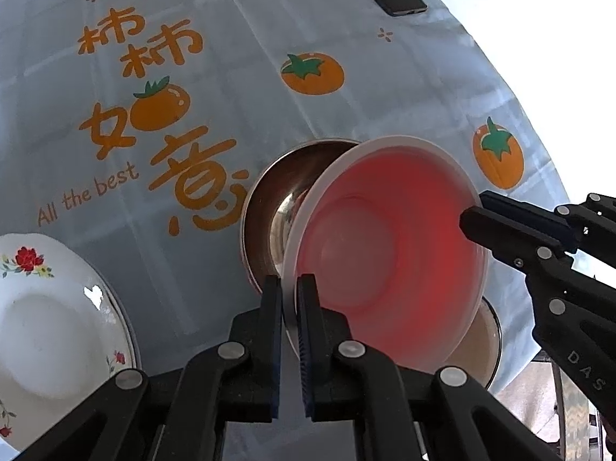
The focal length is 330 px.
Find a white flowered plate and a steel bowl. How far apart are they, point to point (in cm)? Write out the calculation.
White flowered plate: pixel (33, 323), depth ≈ 18.9 cm
Steel bowl: pixel (281, 195), depth ≈ 21.7 cm
Offset across the image ≈ 21.8 cm
Depth offset = 21.7 - 18.9 = 2.8 cm
Straight-line distance = √(offset across the image² + depth offset²) = √(21.8² + 2.8²) = 22.0 cm
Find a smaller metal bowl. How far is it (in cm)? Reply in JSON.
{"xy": [483, 345], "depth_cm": 20.8}
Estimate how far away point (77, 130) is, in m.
0.255
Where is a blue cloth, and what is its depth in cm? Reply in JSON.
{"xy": [227, 7], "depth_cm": 31.8}
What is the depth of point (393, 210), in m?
0.174
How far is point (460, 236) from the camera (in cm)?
15.6
